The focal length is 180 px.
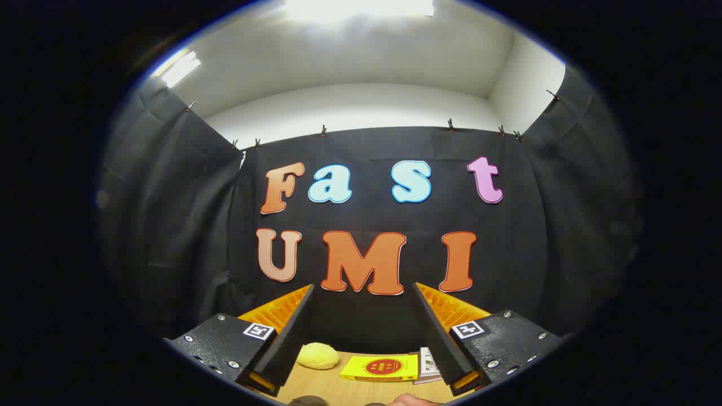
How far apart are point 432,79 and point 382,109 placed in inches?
42.44

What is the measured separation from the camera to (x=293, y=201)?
96.8 centimetres

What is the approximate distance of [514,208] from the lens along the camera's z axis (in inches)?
28.49

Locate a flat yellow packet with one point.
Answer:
(381,367)

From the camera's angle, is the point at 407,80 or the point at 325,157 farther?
the point at 407,80

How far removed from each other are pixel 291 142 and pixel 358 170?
623mm

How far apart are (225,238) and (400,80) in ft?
9.307

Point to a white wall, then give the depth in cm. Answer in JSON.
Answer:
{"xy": [350, 107], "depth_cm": 184.1}

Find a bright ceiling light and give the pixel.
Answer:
[361,8]

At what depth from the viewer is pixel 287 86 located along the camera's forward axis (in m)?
1.939

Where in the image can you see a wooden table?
[338, 389]

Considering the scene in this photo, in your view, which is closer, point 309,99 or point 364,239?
point 364,239

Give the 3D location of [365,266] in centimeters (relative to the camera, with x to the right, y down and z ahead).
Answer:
(-0.7, 27.7, 76.6)

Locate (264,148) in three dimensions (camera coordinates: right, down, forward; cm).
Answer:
(-81.0, -56.1, 122.7)

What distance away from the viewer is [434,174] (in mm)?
861

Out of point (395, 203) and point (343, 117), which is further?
point (343, 117)

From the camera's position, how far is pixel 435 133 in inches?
37.73

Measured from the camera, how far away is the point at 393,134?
3.305 ft

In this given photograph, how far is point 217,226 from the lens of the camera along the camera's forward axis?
92.0cm

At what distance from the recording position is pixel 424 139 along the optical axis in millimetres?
955

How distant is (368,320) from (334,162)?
954mm
